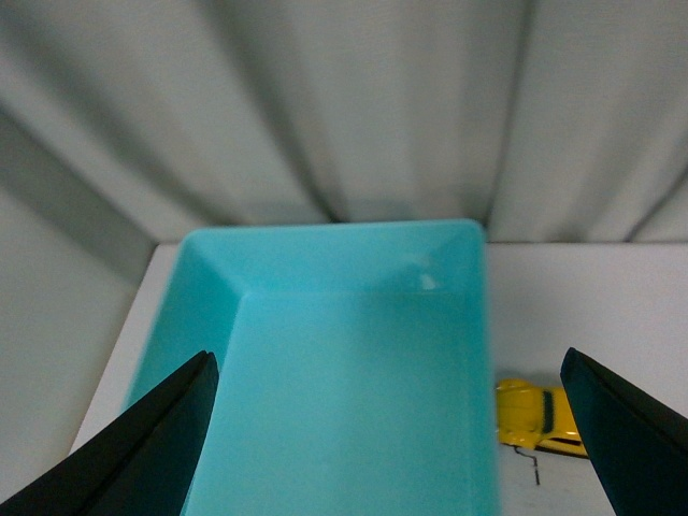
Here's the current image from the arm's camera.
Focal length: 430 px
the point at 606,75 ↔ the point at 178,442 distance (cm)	27
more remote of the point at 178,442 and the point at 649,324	point at 649,324
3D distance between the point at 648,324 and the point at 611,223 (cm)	9
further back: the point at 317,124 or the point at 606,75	point at 317,124
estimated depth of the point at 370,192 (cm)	36
